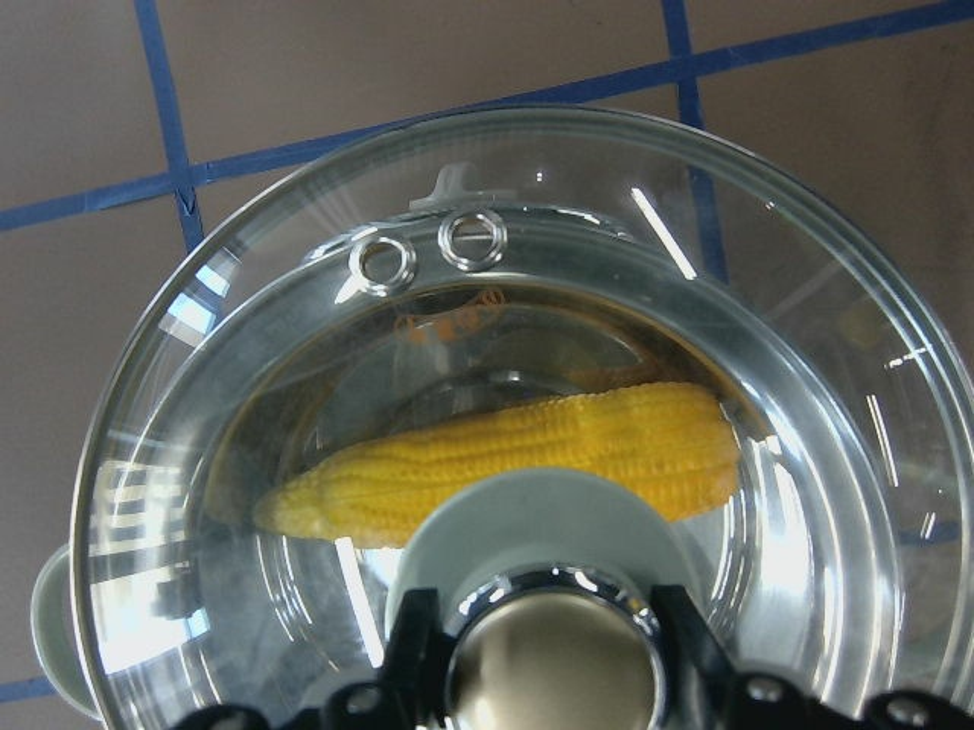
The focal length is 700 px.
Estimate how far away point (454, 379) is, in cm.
28.4
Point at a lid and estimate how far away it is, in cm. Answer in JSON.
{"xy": [230, 502], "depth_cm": 22.9}
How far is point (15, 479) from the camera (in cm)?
35.8
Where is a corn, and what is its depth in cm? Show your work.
Pixel: (502, 455)
Endpoints: (272, 490), (738, 444)
Size in the image = √((738 − 272)² + (490 − 444)²) = 468 px
Physical size ≈ 16.3 cm
Depth = focal length × physical size ÷ size in the image = 700 × 16.3 ÷ 468 = 24.4 cm
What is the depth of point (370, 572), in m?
0.276
